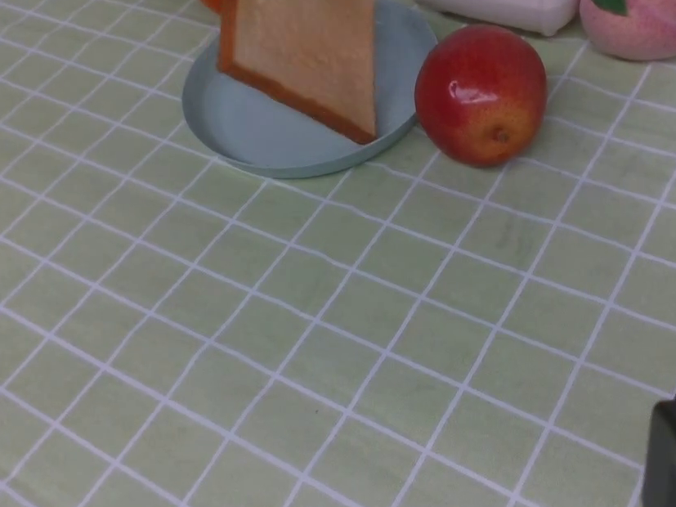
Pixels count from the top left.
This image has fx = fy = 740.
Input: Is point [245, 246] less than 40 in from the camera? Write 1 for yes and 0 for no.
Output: 1
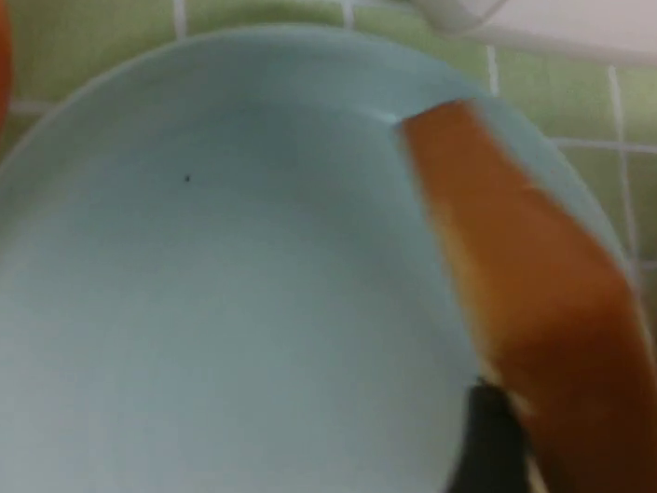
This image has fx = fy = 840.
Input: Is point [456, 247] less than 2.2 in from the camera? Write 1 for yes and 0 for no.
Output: 0
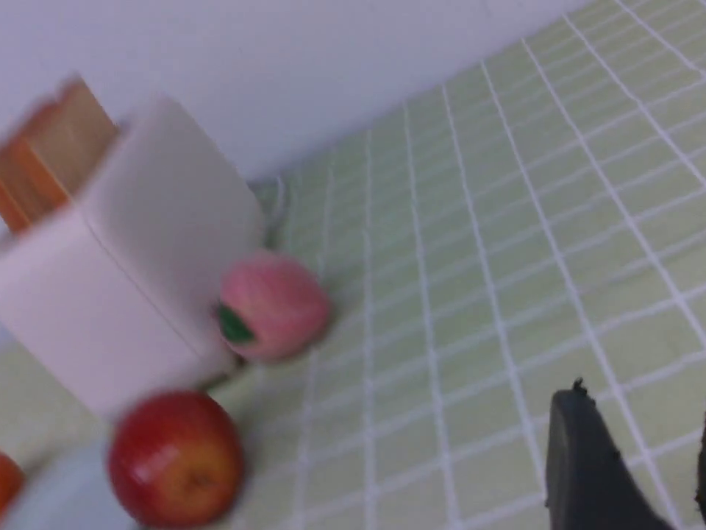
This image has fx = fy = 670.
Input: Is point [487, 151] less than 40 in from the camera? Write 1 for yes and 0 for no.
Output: 1
